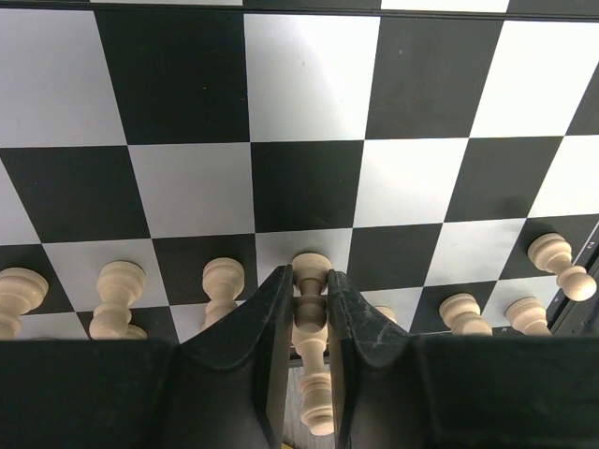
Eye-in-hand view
Tell me the coordinates of the pale chessmen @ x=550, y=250 in the camera's frame of reference, where the axes are x right, y down, z forward, in centimetres. (9.6, 1.0, 16.3)
Quick one: the pale pawn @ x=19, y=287 relative to the gripper fingertips, in centimetres, axes x right, y down, z forward? (-9.8, 0.3, -1.3)
